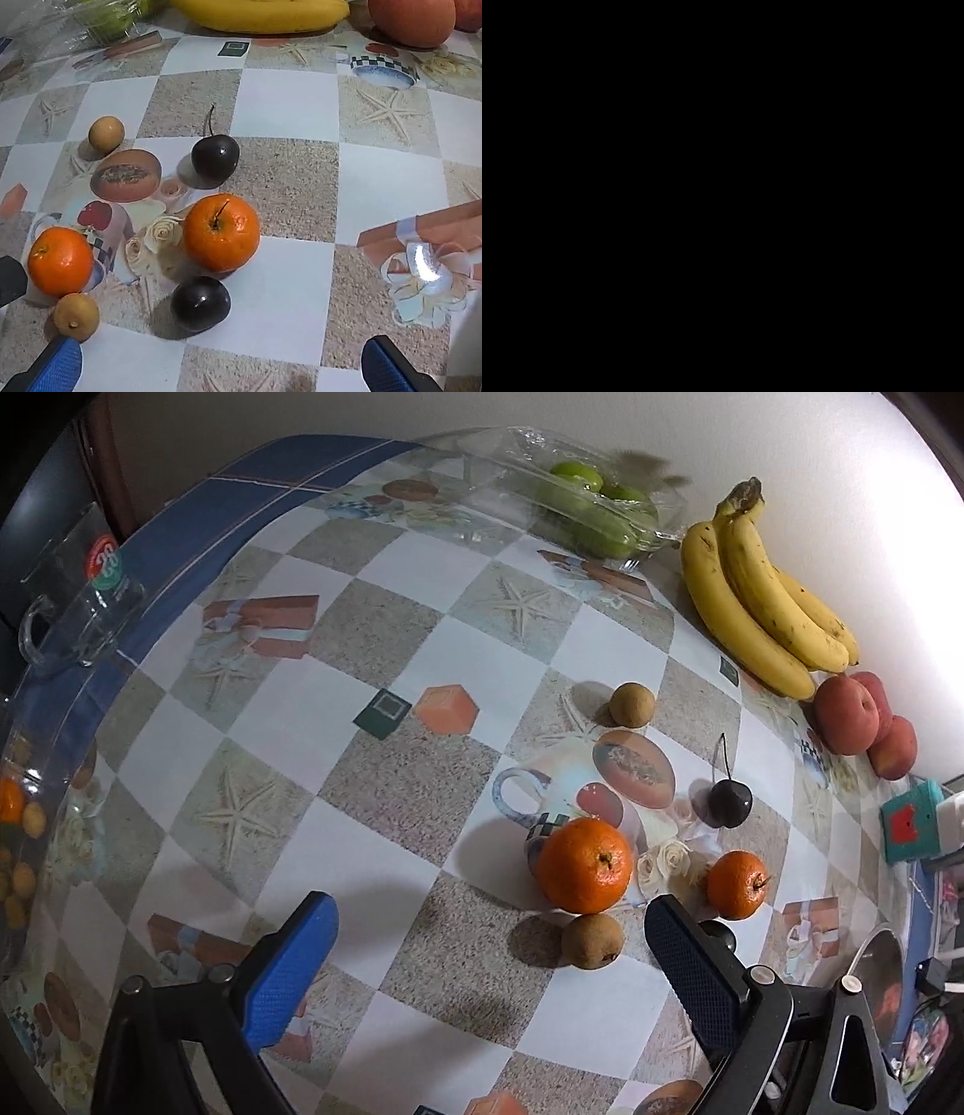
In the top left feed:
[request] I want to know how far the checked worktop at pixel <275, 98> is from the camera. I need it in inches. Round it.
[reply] Roughly 8 in from the viewpoint.
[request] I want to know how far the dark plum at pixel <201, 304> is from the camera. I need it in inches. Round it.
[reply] Roughly 5 in from the viewpoint.
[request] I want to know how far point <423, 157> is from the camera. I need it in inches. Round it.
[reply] Roughly 7 in from the viewpoint.
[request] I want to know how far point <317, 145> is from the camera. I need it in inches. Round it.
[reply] Roughly 8 in from the viewpoint.
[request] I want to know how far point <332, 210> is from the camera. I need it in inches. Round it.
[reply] Roughly 7 in from the viewpoint.
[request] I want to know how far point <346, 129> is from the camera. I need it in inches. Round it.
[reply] Roughly 8 in from the viewpoint.
